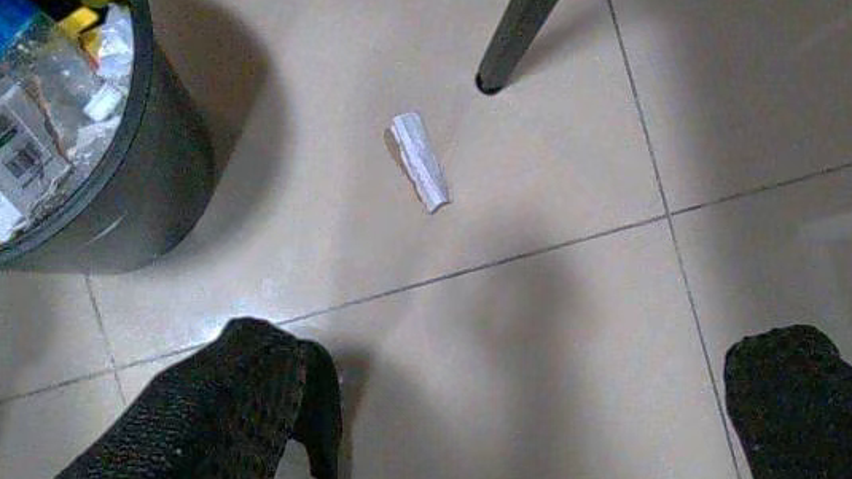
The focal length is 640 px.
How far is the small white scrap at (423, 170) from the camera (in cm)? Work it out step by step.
Actual span ≈ 9.3 cm
Edges: (401, 114), (438, 207)
Span in pixels = √((438 − 401)² + (207 − 114)²) = 100 px
Distance from the camera = focal length × actual span / span in pixels = 640 × 9.3 / 100 = 59.5 cm
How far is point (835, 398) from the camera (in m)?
0.078
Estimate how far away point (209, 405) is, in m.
0.073
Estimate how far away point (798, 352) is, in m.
0.089
